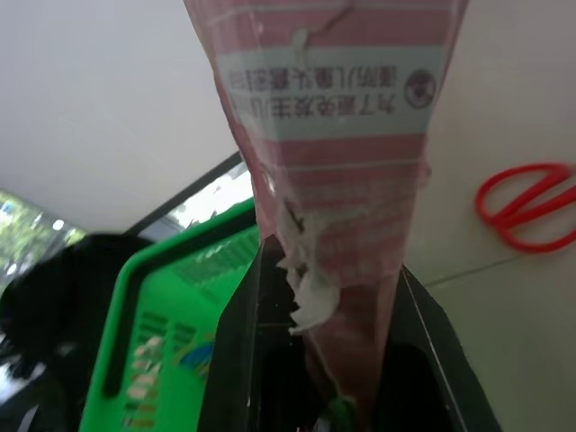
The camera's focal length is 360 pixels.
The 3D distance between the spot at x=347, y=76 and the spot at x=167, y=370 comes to 14.3 inches.
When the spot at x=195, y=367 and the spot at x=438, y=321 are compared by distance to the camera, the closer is the spot at x=438, y=321.
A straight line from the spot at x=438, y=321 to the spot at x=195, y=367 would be 13.8 inches long.
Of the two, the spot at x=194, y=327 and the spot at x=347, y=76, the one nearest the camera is the spot at x=347, y=76.
